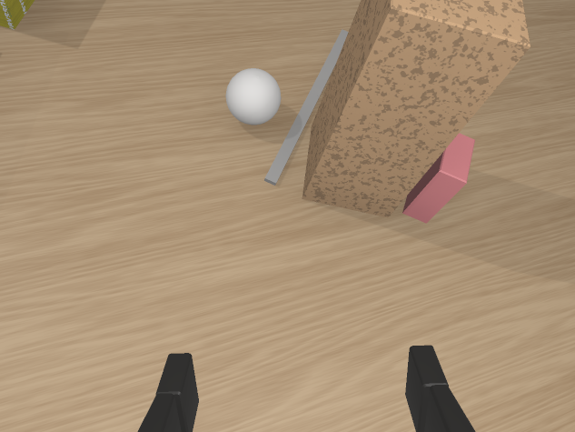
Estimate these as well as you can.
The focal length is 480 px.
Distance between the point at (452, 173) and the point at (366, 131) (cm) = 7.2
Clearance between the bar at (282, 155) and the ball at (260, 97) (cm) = 1.7
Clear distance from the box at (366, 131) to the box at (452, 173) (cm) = 1.1
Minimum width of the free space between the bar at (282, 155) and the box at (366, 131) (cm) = 0.4
